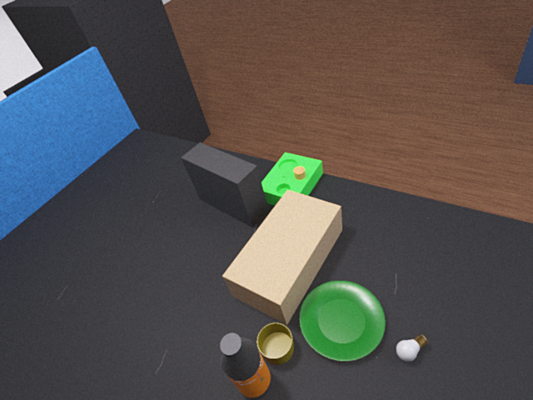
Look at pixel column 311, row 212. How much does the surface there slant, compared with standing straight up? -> 90 deg
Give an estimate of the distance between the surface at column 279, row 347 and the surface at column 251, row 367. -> 14 cm
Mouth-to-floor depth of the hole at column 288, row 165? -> 1 cm
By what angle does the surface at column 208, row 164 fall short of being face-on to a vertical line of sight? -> 1 deg
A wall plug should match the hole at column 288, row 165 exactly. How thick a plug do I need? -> 5 cm
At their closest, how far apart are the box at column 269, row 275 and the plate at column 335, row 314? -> 1 cm
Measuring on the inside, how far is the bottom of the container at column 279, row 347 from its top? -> 3 cm
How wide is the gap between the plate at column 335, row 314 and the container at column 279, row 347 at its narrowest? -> 2 cm
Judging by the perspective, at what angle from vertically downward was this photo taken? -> 45 deg
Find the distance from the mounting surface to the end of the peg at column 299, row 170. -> 2 cm
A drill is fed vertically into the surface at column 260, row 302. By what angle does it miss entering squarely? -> 90 deg
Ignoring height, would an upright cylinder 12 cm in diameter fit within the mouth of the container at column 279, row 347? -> no
